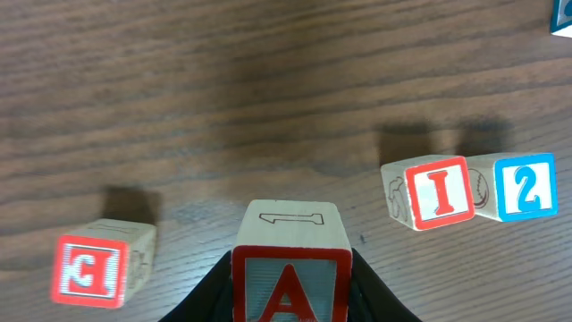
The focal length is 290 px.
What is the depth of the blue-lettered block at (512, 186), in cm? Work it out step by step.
Physical span ≈ 3.2 cm
Edge pixels: (509, 153), (516, 220)
Apparent span = √((516 − 509)² + (220 − 153)²) = 67 px
Distance from the camera = focal length × physical span ÷ apparent span = 290 × 3.2 ÷ 67 = 13.9 cm
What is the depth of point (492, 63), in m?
0.162
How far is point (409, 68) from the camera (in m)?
0.159
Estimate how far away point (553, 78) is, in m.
0.164
